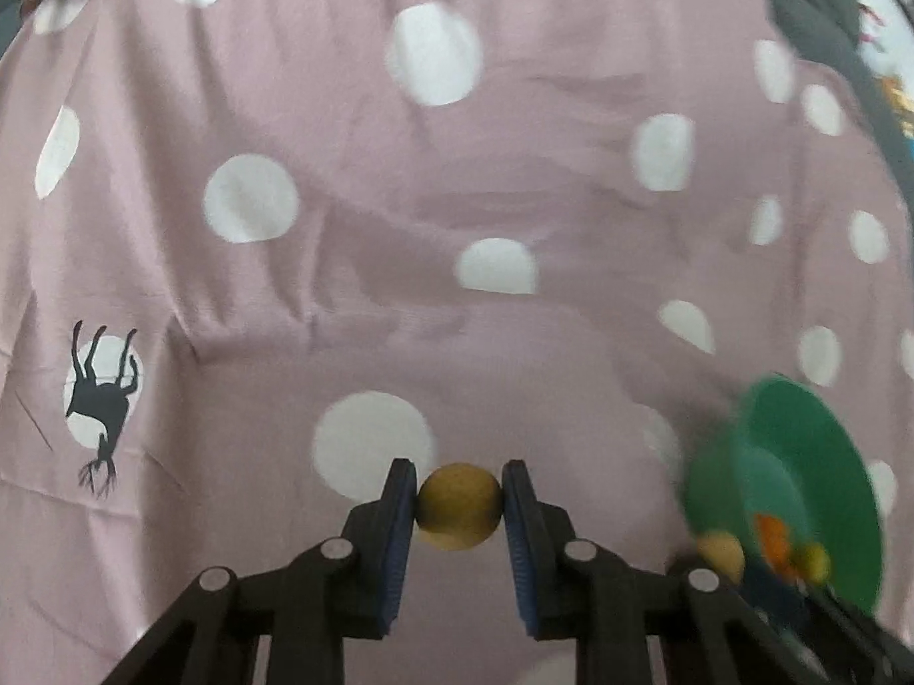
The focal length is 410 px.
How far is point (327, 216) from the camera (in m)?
0.266
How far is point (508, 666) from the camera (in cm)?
16.7
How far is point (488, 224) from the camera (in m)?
0.309
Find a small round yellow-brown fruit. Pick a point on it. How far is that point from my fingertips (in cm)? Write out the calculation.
Where the fingertips would meet: at (462, 477), depth ≈ 13.1 cm
Small round yellow-brown fruit: at (458, 516), depth ≈ 11.1 cm
Forward = object depth − fingertip depth = 11.1 − 13.1 = -2.0 cm
Right of the fingertips ≈ -0.1 cm
Down from the fingertips ≈ 0.7 cm
Straight-line distance = √(forward² + right² + down²) = √((-2.0)² + (-0.1)² + 0.7²) = 2.1 cm
